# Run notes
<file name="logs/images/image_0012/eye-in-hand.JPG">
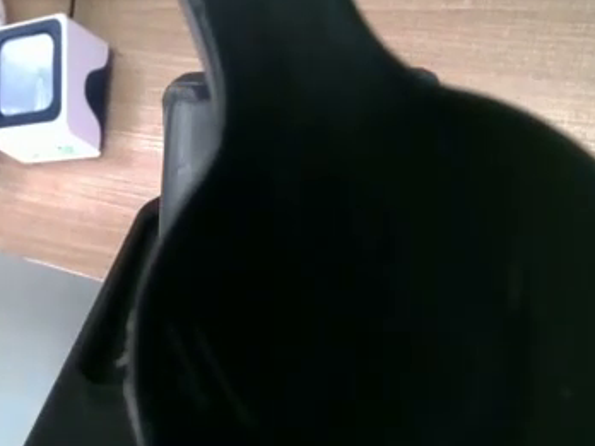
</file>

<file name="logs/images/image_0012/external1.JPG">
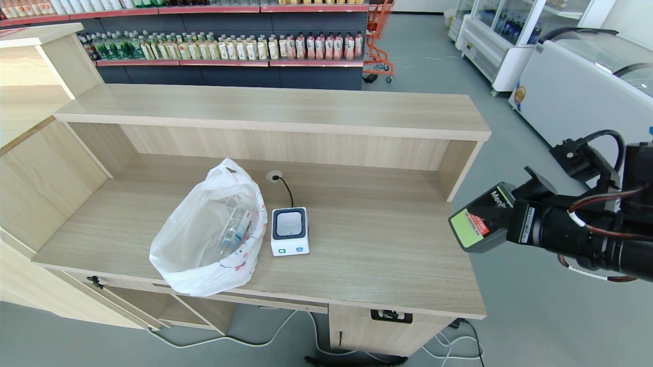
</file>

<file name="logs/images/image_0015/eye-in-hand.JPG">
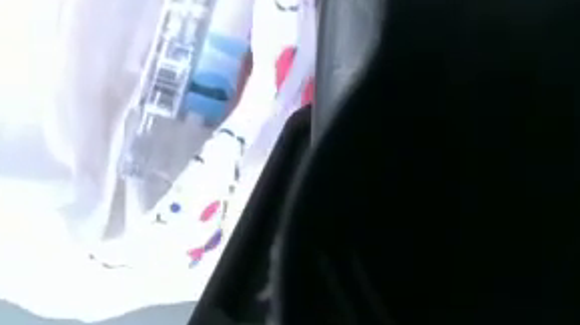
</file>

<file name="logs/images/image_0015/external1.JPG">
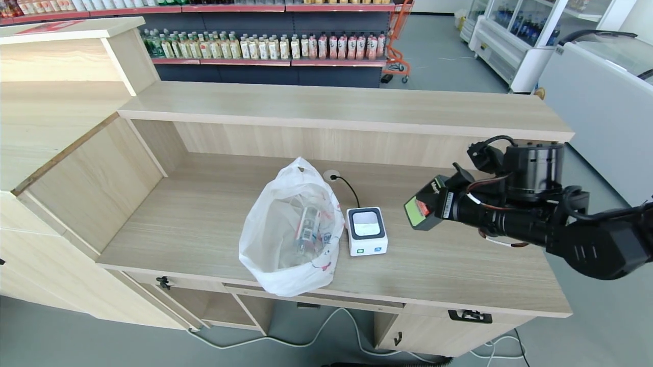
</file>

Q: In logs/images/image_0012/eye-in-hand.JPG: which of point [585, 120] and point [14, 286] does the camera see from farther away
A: Point [14, 286].
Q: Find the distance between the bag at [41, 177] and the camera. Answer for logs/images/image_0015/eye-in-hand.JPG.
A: 465 mm.
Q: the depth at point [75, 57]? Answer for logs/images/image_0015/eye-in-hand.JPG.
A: 475 mm.
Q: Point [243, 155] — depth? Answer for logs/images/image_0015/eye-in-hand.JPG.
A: 346 mm.
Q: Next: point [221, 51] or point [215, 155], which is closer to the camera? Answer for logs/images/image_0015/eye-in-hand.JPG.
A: Point [215, 155].
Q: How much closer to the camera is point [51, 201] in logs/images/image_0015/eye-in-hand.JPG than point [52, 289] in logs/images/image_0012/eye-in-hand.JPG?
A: 820 mm.
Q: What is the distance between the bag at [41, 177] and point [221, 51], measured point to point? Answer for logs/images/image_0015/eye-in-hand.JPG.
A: 164 mm.
